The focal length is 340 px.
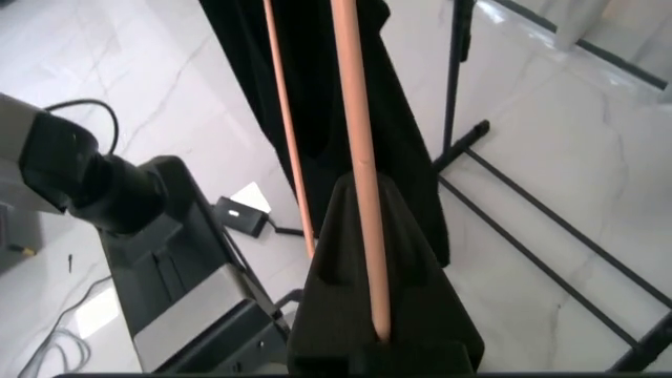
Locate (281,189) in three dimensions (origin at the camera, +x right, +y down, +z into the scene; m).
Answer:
(-0.203, 0.003, 1.301)

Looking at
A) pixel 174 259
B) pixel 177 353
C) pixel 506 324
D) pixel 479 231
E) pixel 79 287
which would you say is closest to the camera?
pixel 177 353

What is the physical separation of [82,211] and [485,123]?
1173 mm

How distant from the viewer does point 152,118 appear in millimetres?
1674

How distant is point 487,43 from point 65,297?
6.438ft

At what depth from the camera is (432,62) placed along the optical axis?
56.22 inches

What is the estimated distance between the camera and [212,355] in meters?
0.371

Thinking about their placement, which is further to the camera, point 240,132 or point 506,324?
point 240,132

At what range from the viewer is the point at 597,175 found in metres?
1.058

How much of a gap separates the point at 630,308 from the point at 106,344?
5.281ft

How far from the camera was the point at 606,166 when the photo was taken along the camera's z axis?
106.6cm

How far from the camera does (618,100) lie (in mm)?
1153

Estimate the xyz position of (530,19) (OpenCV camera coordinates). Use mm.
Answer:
(799, -693, 1383)

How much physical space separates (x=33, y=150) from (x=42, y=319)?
1.379 metres

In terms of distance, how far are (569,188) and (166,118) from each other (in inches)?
66.87

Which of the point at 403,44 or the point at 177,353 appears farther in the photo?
the point at 403,44

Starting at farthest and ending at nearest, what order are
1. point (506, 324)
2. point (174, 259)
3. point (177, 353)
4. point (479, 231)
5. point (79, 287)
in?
point (79, 287) > point (479, 231) > point (506, 324) > point (174, 259) > point (177, 353)

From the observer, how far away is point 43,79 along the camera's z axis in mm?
2109

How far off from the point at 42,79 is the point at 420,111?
2.343 metres

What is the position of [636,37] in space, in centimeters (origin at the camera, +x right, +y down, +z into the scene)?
(100.6, -50.6, 112.8)

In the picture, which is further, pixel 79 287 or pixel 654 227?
pixel 79 287

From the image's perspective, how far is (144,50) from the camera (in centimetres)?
196.5

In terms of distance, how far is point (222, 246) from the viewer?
413 millimetres
